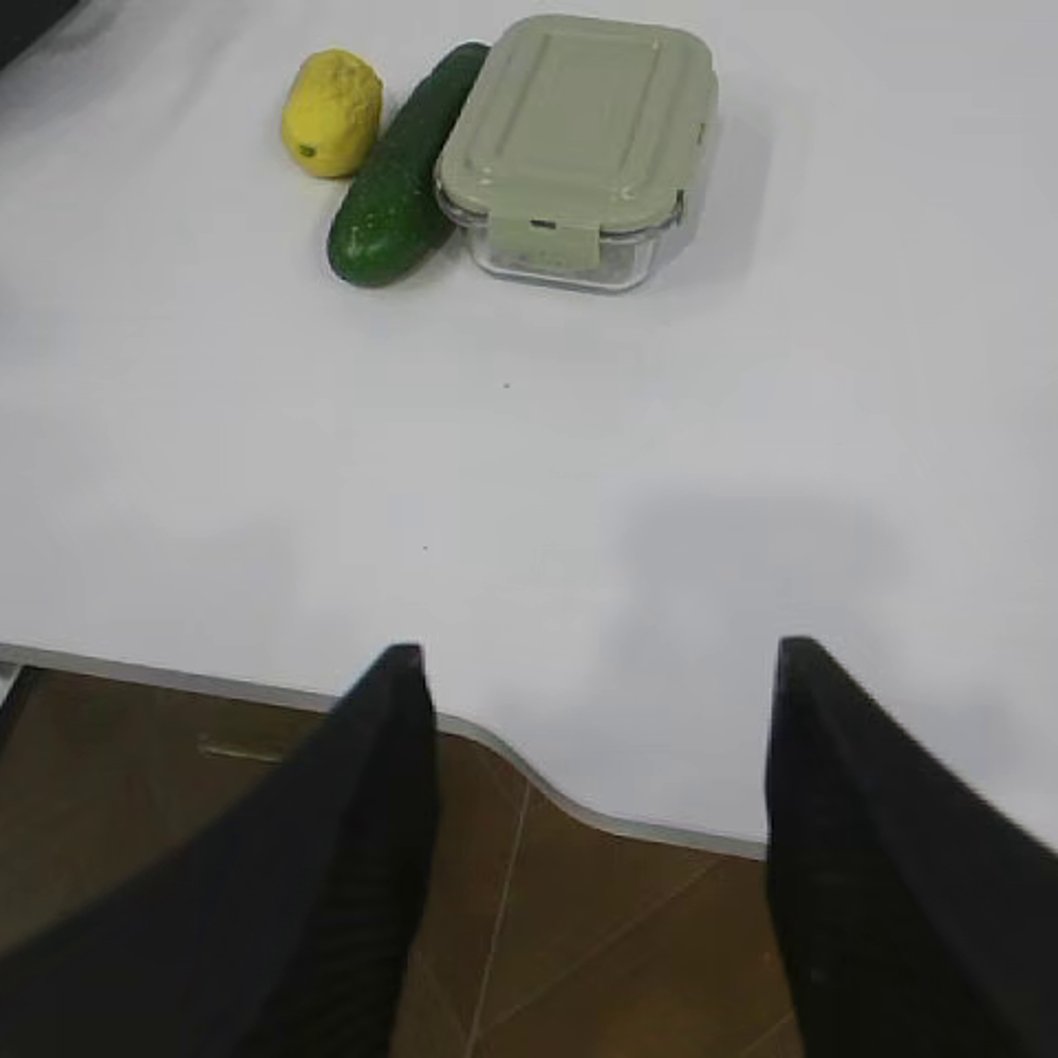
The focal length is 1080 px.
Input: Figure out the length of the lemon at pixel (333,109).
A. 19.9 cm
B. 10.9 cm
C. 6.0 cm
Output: C
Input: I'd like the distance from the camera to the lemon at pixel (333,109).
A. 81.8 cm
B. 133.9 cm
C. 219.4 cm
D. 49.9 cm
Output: D
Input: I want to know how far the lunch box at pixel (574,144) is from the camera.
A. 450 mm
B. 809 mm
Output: A
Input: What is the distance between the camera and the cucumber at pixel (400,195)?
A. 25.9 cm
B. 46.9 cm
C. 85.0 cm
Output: B
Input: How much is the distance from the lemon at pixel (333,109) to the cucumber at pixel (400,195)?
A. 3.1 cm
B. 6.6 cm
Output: B
